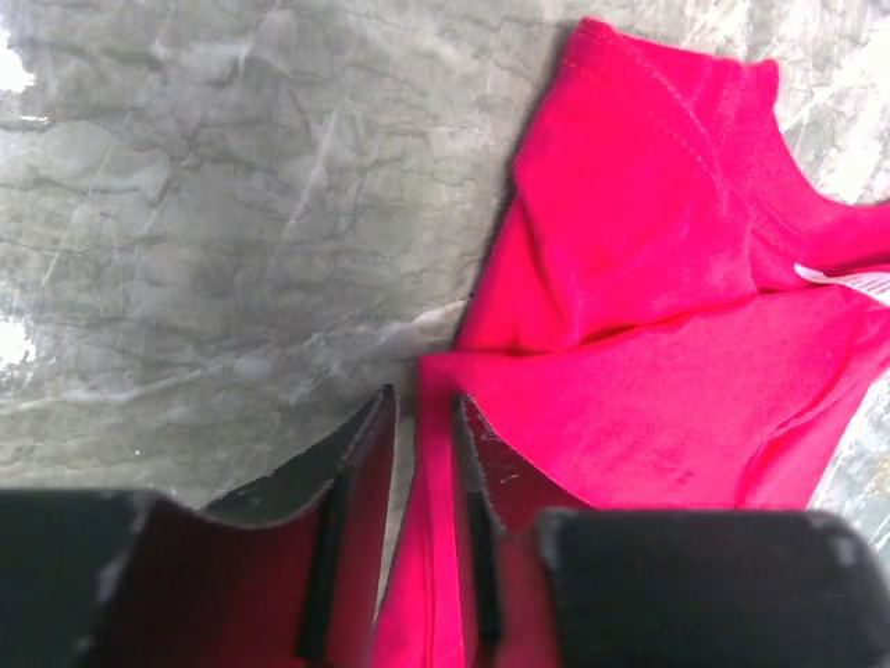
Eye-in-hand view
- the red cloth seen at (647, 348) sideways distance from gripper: Right 7.1 centimetres.
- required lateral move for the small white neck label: Right.
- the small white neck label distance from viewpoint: 19.7 centimetres.
